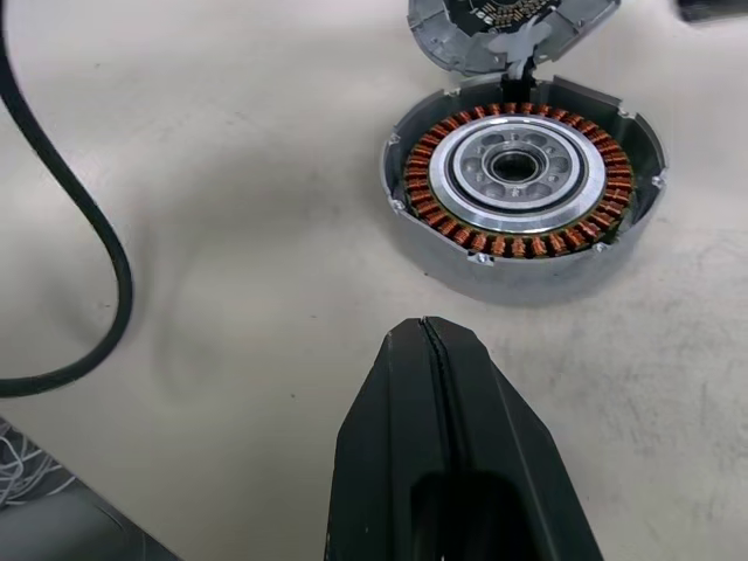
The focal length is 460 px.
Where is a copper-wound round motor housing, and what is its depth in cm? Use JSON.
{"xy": [520, 201], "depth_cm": 15.3}
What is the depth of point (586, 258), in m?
0.13
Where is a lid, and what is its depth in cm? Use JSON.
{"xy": [471, 37], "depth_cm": 19.3}
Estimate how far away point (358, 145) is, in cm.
21.2
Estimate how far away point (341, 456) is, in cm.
6.6
